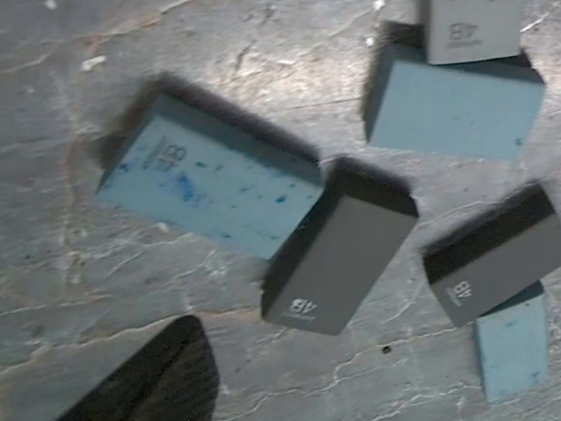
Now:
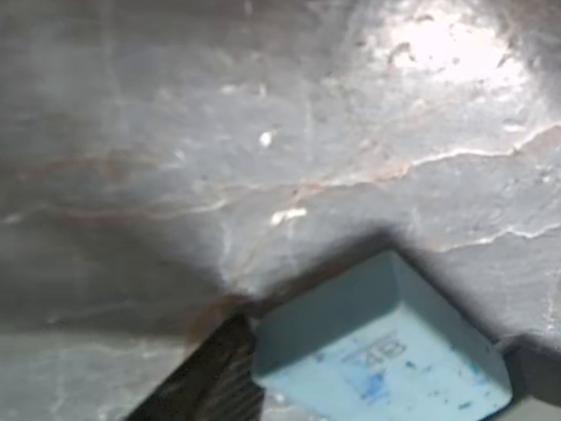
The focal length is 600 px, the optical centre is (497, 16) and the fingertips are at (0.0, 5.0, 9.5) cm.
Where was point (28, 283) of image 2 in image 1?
out of view
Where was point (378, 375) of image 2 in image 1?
[182, 177]
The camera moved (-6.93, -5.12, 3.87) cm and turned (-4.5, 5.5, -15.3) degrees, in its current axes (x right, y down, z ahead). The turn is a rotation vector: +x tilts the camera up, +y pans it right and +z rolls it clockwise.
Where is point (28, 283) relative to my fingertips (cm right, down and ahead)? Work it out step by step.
Match in image 1: out of view, so can't triangulate
Depth ~ 7.6 cm
Right of the camera ~ -6.0 cm
Down from the camera ~ 3.2 cm
Offset = (right, down, depth) - fingertips = (-6.0, 3.2, 7.6) - (0.0, 5.0, 9.5) = (-6.0, -1.8, -1.9) cm
Between the fingers? no
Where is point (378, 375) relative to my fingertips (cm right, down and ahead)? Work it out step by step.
Match in image 1: (182, 177)
Lens distortion: small
Without the rotation = (182, 177) rotated by (4.5, -5.5, 15.3) degrees = (82, 36)
Disparity in y = 36 - 375 = -339 px
Pixels from centre = 36 - 16 = 20 px
Depth = (focal length * move down - pixels from centre * move ahead) / disparity = (600 * (-5.12) - 20 * 3.87) / (-339) = (-3072 - 77.4) / (-339) = -3149.4 / (-339) = 9.3 cm
Right of the camera ~ -1.9 cm
Down from the camera ~ 5.2 cm
Offset = (right, down, depth) - fingertips = (-1.9, 5.2, 9.3) - (0.0, 5.0, 9.5) = (-1.9, 0.2, -0.2) cm
Between the fingers? yes
